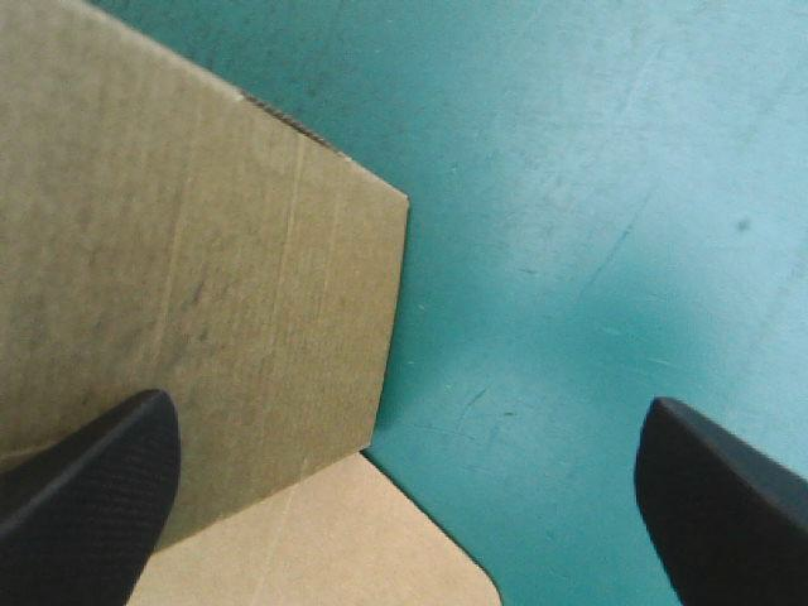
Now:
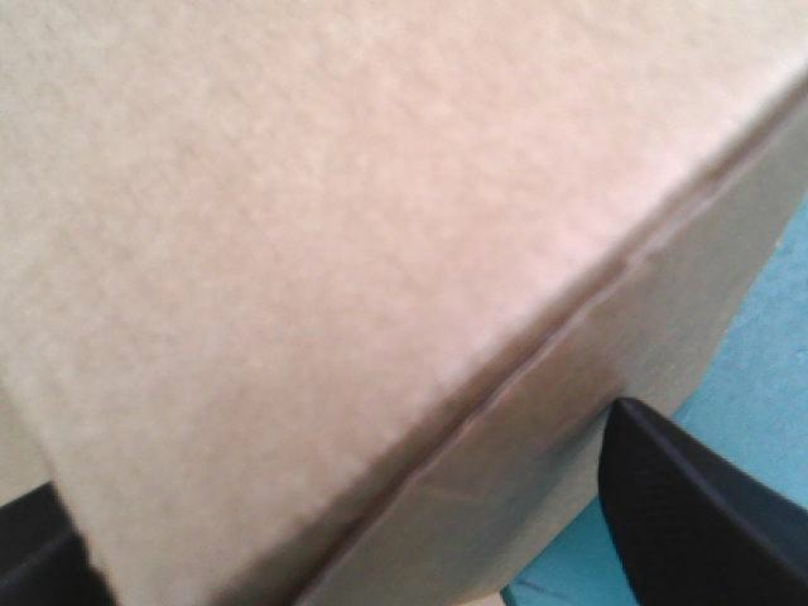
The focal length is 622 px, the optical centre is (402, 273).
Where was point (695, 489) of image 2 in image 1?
on the gripper
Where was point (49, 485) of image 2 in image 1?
on the gripper
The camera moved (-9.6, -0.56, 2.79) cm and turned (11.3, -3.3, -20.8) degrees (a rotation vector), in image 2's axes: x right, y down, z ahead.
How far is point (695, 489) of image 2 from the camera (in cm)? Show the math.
In image 1: it moves with the camera, so can't triangulate
Depth ≈ 8.8 cm
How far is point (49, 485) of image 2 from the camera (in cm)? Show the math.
In image 1: it moves with the camera, so can't triangulate
Depth ≈ 8.4 cm
